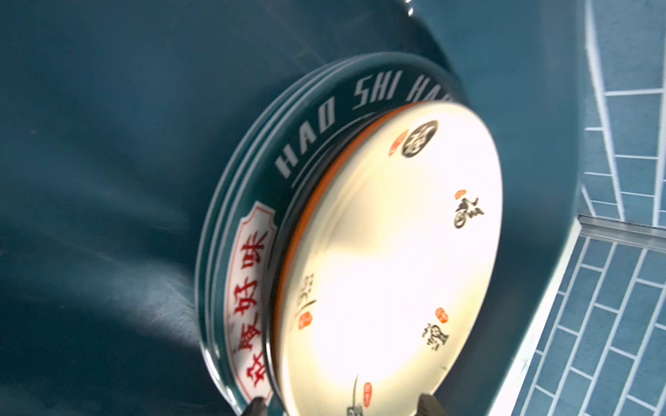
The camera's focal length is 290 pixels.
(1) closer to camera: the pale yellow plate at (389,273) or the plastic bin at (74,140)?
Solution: the plastic bin
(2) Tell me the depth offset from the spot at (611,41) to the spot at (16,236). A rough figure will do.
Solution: approximately -0.11 m
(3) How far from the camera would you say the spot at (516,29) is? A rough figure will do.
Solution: approximately 0.13 m
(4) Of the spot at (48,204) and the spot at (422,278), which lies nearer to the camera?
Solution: the spot at (48,204)
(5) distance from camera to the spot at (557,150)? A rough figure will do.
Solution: approximately 0.16 m
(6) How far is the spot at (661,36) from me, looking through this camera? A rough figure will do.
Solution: approximately 0.18 m
